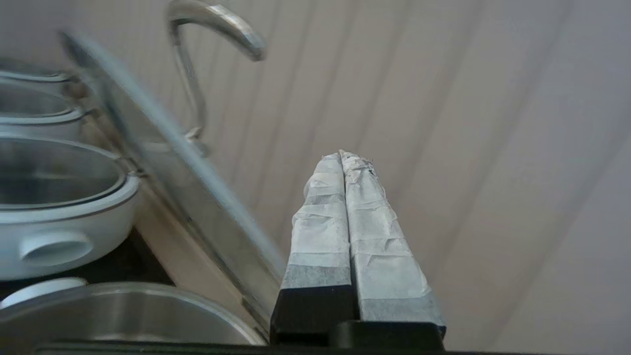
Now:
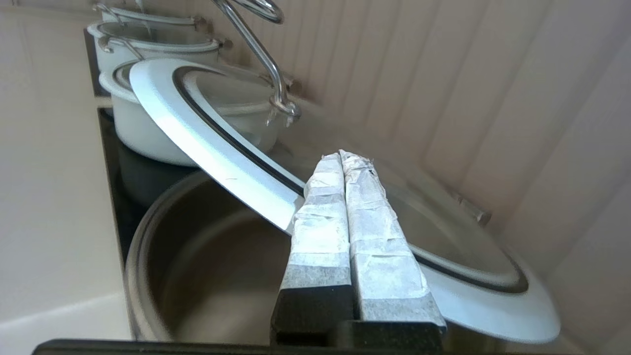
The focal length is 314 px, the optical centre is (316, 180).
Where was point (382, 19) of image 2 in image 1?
[235, 126]
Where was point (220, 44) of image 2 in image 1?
[84, 112]
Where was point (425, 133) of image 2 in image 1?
[273, 240]
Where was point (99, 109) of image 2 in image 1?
out of view
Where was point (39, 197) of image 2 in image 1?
out of view
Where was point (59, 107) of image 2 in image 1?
out of view
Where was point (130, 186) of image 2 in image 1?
out of view
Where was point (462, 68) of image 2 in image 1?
[298, 187]
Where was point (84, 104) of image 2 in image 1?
out of view
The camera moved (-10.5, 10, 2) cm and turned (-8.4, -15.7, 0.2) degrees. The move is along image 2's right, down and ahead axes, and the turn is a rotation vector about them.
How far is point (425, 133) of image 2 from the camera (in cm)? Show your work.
Same point in image 1: (273, 240)
Lens distortion: small
With the camera's turn undone = (273, 240) rotated by (8.4, 15.7, -0.2) degrees = (360, 193)
Shift in x = 360 - 425 = -65 px
Pixels from centre = 360 - 316 = 44 px
Depth = (focal length * move right - pixels from centre * move ahead) / shift = (314 * (-10.5) - 44 * 2) / (-65) = (-3297 - 88) / (-65) = -3385 / (-65) = 52.1 cm
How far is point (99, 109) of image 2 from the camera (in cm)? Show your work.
Same point in image 1: out of view, so can't triangulate
Depth by eye ~ 70.4 cm
